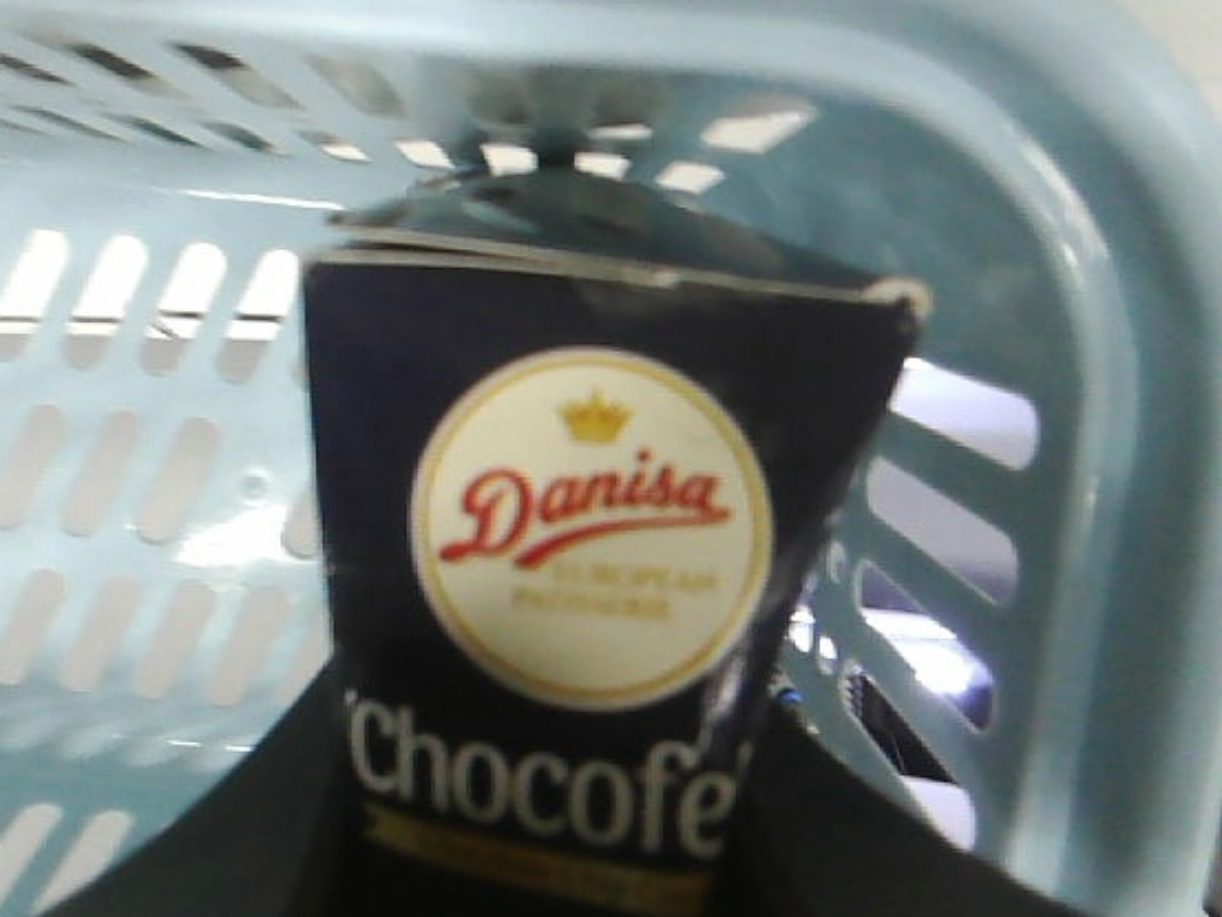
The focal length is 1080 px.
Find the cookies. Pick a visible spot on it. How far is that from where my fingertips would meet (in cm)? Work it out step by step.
Where the fingertips would meet: at (521, 688), depth ≈ 12.0 cm
Cookies: at (571, 652), depth ≈ 7.1 cm
Forward = object depth - fingertip depth = 7.1 - 12.0 = -4.9 cm
Right of the fingertips ≈ 0.3 cm
Down from the fingertips ≈ -1.5 cm
Total distance = √(forward² + right² + down²) = √((-4.9)² + 0.3² + (-1.5)²) = 5.1 cm
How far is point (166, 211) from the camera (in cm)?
23.5
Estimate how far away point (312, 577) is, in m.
0.26
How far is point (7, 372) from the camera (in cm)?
25.0
